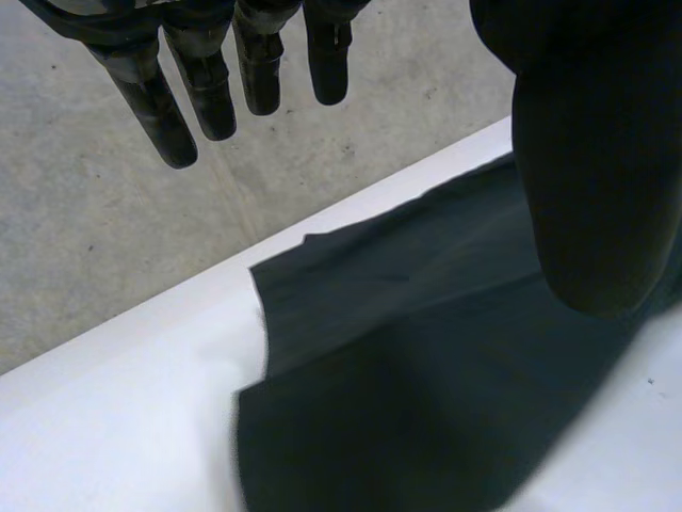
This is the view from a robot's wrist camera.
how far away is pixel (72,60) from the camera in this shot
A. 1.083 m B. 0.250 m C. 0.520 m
C
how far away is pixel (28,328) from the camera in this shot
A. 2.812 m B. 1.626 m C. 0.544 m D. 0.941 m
C
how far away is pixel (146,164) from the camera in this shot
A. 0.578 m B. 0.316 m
A
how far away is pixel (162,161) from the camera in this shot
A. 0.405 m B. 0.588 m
B
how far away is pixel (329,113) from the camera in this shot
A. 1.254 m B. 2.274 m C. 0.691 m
C
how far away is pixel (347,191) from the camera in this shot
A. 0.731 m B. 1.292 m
A
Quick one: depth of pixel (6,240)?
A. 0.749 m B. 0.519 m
B
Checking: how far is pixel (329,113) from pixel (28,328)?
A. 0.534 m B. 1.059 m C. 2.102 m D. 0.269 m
A
